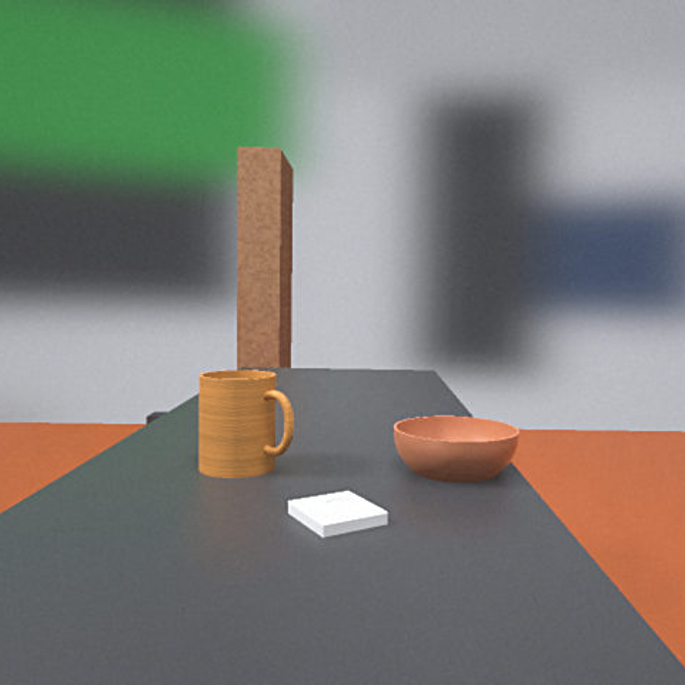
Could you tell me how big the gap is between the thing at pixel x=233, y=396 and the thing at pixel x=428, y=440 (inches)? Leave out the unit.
4.5

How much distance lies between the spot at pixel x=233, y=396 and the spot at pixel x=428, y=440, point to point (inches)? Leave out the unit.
8.5

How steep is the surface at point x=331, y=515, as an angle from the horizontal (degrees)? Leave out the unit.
3

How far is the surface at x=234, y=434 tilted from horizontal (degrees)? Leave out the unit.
90

